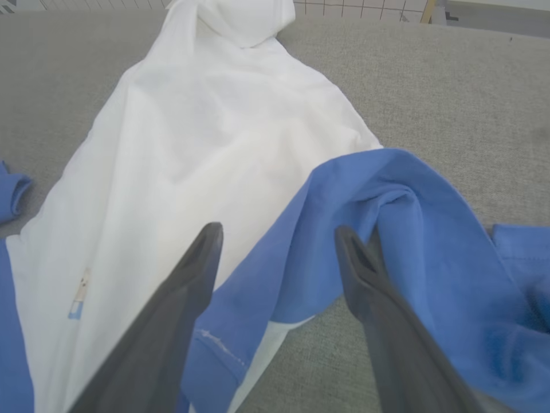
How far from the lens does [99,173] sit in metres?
0.204

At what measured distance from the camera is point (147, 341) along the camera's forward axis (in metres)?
0.063

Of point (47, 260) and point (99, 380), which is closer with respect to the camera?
point (99, 380)

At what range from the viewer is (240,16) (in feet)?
0.747

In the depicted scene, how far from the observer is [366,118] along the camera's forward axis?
0.711 feet

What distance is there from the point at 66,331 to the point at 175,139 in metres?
0.138

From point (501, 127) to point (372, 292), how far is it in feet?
0.671

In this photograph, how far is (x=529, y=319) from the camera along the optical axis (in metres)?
0.138

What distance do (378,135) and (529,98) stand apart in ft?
0.422

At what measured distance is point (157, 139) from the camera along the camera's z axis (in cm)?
19.0

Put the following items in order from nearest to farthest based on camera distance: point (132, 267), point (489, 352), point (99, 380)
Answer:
point (99, 380)
point (489, 352)
point (132, 267)

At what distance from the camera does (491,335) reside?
0.131 m

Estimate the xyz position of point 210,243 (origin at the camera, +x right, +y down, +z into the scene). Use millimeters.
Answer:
(-21, 12, 94)

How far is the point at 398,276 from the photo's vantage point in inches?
5.67

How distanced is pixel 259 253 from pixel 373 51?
0.760 feet

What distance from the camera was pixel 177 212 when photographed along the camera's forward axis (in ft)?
0.619

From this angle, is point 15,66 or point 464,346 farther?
point 15,66

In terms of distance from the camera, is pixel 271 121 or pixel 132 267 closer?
pixel 132 267

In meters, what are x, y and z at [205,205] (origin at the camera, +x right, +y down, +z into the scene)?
(-0.046, -0.001, 0.189)

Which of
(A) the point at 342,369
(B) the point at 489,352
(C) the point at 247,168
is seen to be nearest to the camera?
(B) the point at 489,352

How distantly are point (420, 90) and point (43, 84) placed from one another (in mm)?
351

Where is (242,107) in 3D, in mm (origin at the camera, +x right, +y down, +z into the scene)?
(-24, -74, 212)

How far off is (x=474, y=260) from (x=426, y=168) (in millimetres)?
57
